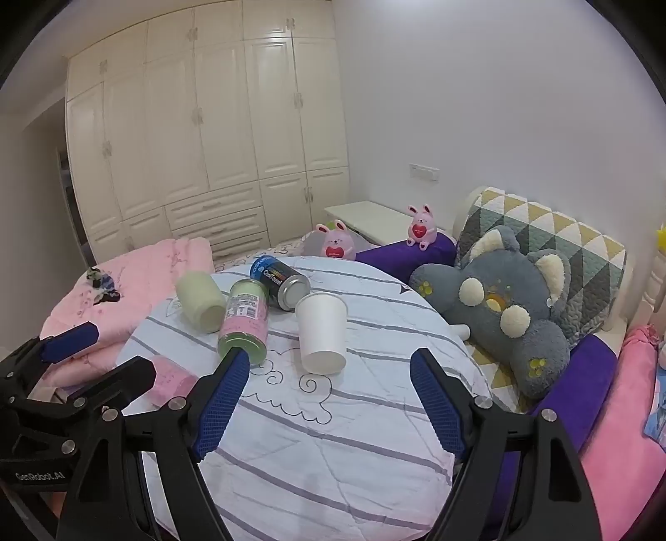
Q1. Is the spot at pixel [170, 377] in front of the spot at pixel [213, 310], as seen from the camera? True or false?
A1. True.

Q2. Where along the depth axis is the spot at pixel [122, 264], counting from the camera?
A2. Roughly 44.4 inches.

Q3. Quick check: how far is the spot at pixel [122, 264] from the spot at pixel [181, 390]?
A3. Roughly 54.1 inches.

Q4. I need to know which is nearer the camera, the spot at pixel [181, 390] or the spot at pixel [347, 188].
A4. The spot at pixel [181, 390].

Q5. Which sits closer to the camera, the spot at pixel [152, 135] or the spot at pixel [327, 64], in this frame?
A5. The spot at pixel [152, 135].

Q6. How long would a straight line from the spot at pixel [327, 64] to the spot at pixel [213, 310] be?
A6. Roughly 87.8 inches.

